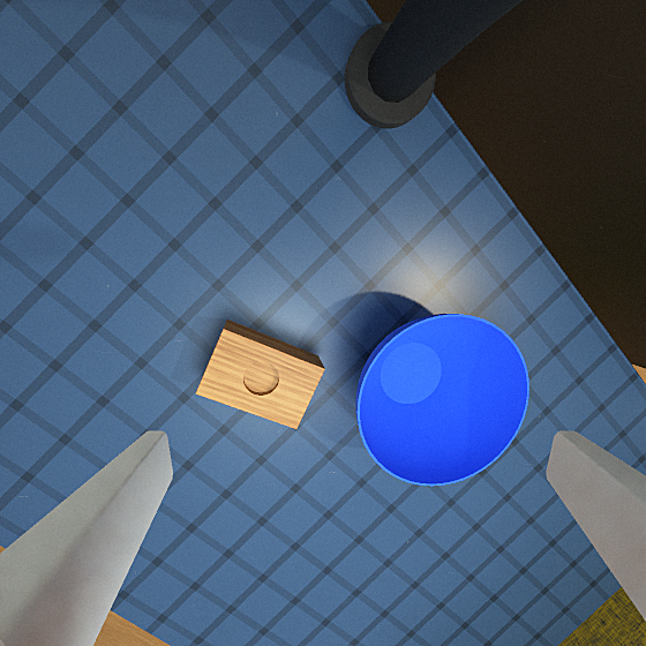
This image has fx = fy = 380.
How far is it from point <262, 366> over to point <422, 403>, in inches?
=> around 8.2 inches
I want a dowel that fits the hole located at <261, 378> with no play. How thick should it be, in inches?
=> around 1.4 inches
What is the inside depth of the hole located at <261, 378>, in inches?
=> around 0.3 inches
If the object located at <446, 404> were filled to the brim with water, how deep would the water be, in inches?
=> around 3.5 inches
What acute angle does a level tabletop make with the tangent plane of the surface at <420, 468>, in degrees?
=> around 73°
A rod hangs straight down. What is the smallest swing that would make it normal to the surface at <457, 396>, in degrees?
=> around 52°
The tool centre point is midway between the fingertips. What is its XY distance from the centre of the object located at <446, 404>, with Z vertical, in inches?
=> around 7.0 inches
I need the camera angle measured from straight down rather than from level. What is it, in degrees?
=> around 15°
